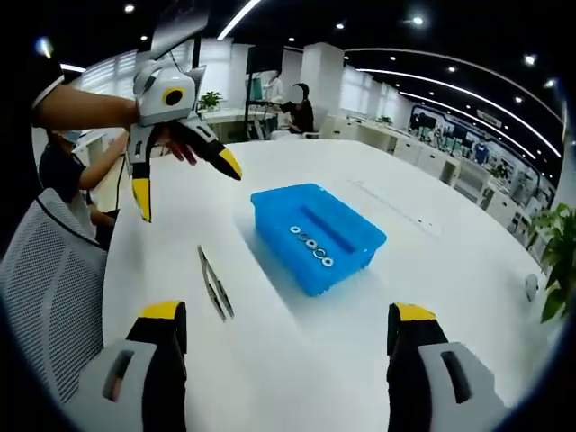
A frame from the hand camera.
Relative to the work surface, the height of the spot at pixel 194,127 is 153 mm.
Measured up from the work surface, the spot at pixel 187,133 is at 144 mm.
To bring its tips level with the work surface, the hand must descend 66 mm.
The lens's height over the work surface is 189 mm.
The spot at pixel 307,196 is 29 mm above the work surface.
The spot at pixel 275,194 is 46 mm above the work surface.
